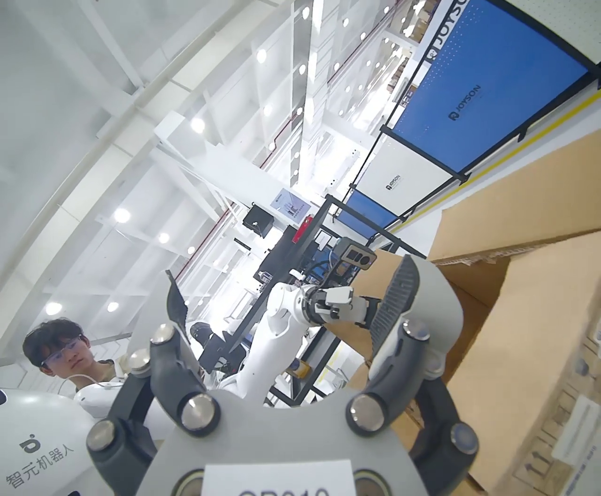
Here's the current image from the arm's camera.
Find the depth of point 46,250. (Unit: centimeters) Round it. 324
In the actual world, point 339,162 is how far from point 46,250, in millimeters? 6220
